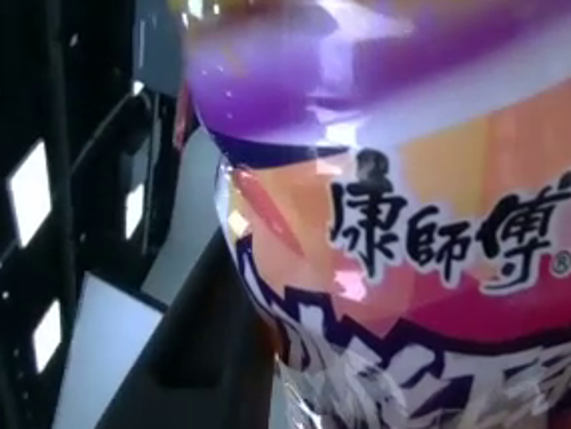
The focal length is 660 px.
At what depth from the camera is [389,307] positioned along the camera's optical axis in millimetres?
74

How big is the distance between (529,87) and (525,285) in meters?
0.023

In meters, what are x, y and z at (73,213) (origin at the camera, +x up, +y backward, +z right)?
(0.008, -4.530, -1.369)

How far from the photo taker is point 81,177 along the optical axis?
14.786ft

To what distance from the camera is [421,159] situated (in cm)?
6.4

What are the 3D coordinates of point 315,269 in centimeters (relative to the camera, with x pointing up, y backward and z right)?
(-0.6, -7.6, 0.4)

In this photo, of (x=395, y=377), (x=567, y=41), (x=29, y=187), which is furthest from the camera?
(x=29, y=187)

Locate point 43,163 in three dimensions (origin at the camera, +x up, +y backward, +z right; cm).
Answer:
(30.8, -415.7, -142.9)

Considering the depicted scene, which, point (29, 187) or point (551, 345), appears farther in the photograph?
point (29, 187)

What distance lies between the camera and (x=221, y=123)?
75 millimetres

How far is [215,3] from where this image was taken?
0.223ft

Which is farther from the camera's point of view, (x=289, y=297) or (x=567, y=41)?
(x=289, y=297)

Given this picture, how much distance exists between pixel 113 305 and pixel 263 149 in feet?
1.988

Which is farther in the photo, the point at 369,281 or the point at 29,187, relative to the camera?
the point at 29,187

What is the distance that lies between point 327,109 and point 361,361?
0.032m

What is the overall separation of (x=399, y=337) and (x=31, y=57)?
4.085m

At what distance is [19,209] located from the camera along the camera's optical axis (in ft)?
13.414

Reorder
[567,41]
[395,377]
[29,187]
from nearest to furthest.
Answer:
[567,41] → [395,377] → [29,187]

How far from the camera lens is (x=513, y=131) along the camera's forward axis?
62mm

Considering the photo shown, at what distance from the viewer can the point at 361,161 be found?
66mm

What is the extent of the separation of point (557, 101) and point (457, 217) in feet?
0.050

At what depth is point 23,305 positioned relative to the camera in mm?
4374
